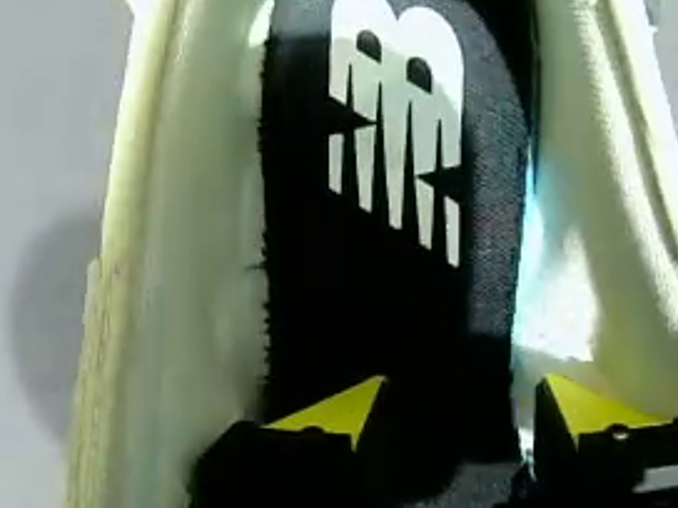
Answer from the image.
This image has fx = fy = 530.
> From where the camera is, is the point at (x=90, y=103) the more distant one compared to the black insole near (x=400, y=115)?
Yes.
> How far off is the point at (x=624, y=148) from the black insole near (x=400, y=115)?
About 5.2 centimetres.
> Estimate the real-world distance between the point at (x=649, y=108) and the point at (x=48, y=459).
About 22.4 centimetres.
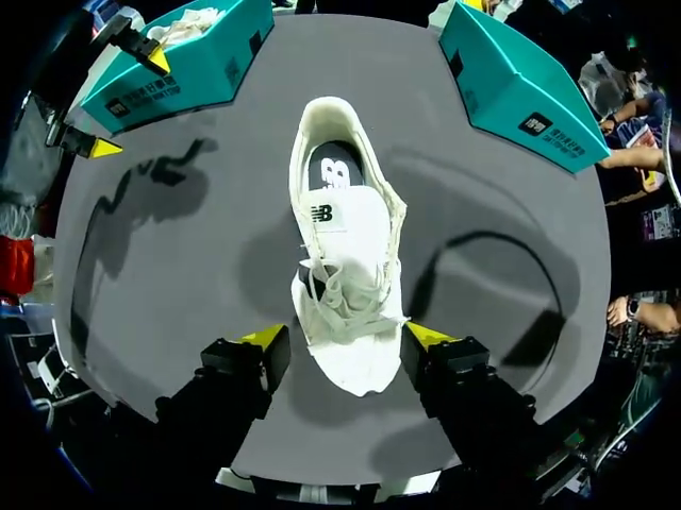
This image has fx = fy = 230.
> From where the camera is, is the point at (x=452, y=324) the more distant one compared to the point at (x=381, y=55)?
No.
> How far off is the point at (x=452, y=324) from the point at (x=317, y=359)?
About 17.6 centimetres.
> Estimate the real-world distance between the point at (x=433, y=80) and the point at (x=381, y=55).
About 10.9 centimetres.
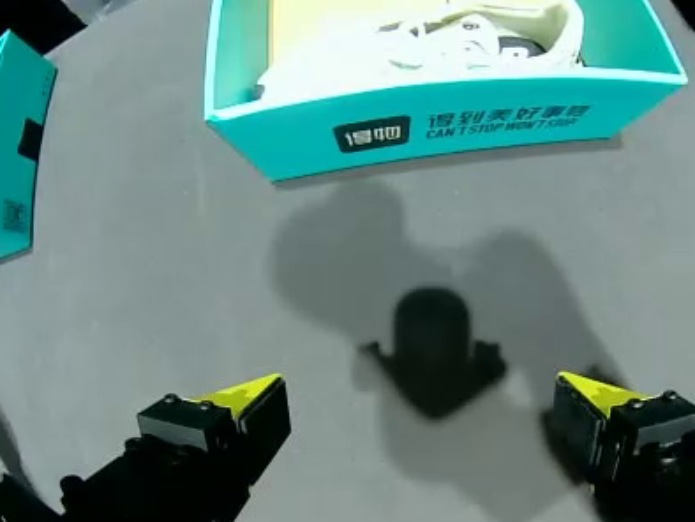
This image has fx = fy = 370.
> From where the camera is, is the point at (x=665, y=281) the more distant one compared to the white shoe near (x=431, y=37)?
Yes.
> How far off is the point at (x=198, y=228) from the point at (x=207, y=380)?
About 15.2 centimetres.
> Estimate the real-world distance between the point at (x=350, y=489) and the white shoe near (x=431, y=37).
About 41.1 centimetres.
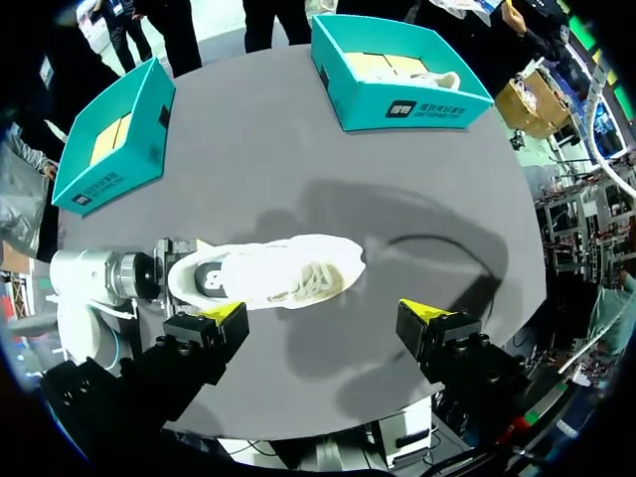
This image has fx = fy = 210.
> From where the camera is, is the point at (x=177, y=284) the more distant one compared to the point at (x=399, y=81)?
No.
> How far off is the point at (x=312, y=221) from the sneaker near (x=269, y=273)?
About 13.2 centimetres.
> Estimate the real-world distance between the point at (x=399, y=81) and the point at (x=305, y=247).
About 30.6 centimetres.
